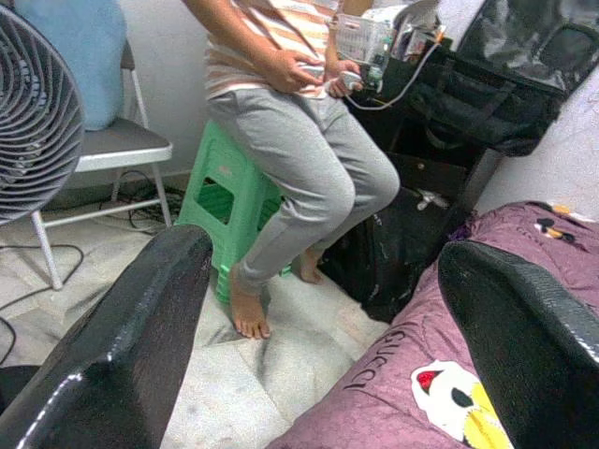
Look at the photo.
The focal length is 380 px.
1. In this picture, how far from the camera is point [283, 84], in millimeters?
876mm.
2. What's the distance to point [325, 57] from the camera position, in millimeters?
1056mm.
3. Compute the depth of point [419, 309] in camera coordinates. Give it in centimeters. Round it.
75cm.
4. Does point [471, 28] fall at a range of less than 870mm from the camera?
No.
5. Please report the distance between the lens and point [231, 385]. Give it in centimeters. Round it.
93cm.
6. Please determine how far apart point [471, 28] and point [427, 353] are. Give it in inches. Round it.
52in.
